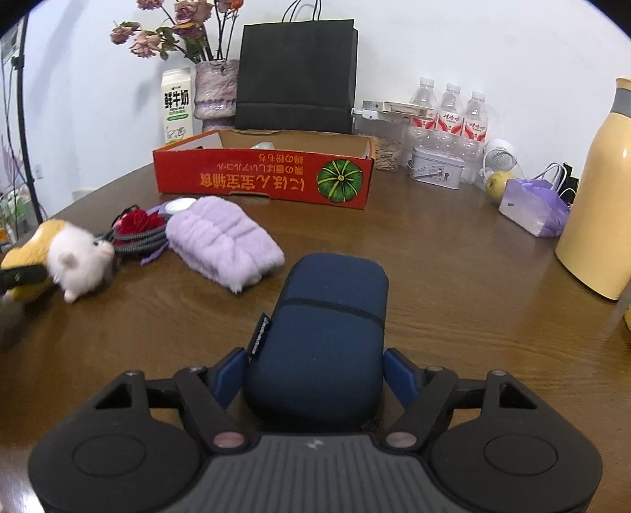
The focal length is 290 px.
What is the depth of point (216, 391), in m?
0.091
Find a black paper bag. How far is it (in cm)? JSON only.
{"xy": [296, 70], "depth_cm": 48.9}
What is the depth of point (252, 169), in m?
0.366
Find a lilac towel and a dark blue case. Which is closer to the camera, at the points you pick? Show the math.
Lilac towel: at (213, 236), depth ≈ 21.5 cm
Dark blue case: at (314, 376), depth ≈ 11.8 cm
Compare the depths: 11.8 < 21.5
Closer: dark blue case
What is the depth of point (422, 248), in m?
0.309
